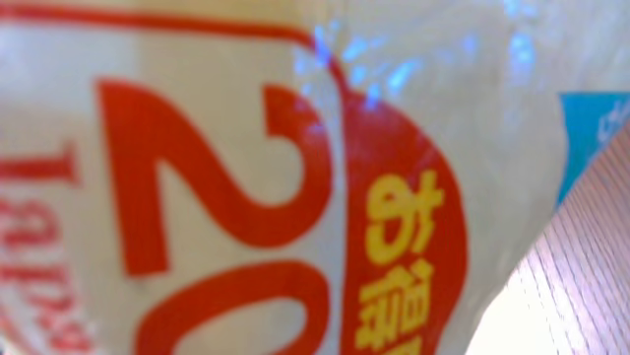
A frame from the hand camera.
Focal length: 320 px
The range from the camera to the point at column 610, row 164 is 19.9 centimeters.
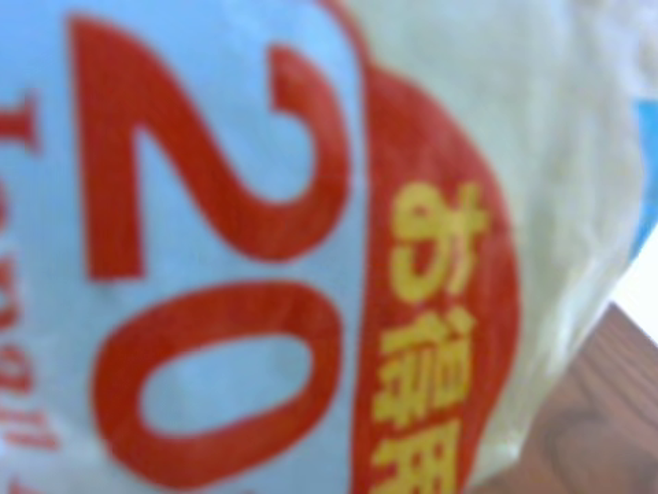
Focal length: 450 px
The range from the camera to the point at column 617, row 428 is 26.6 centimeters.
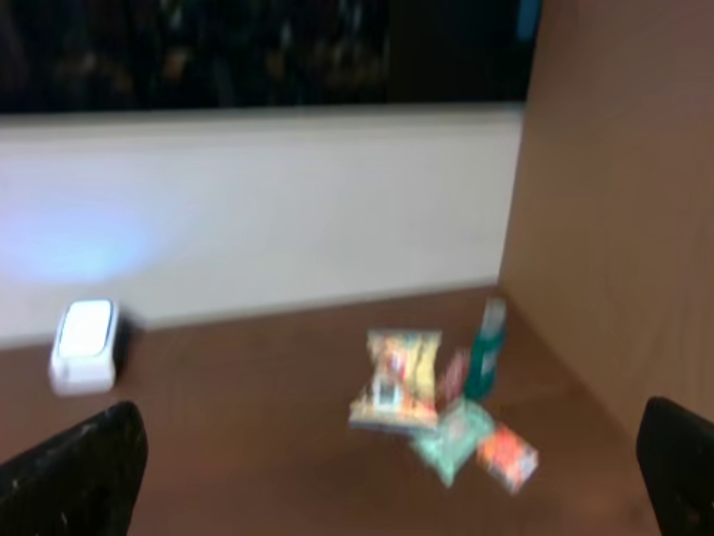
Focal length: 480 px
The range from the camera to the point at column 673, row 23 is 57.1 centimeters.
